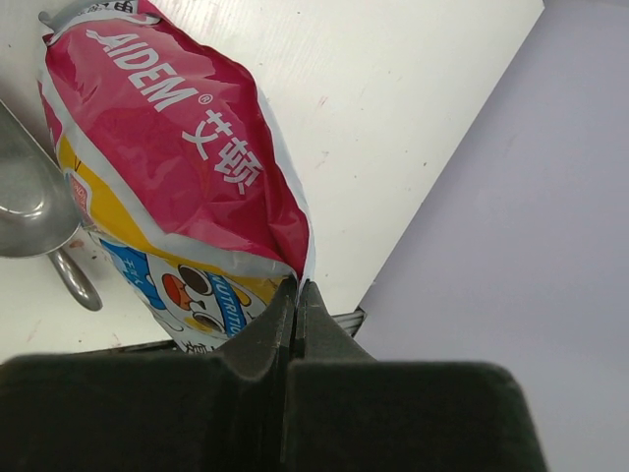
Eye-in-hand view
What's the range from the camera to the purple wall at <550, 197>, in centimetres?
69.4 centimeters

Estimate the distance from the camera to pixel <398, 74>. (in centimetres)
53.7 centimeters

What's the camera's distance to pixel <207, 51>, in centimetres?
21.9 centimeters

what's the real distance the purple wall at <550, 197> to pixel <482, 175>
(in centimetres)
13.3 centimeters

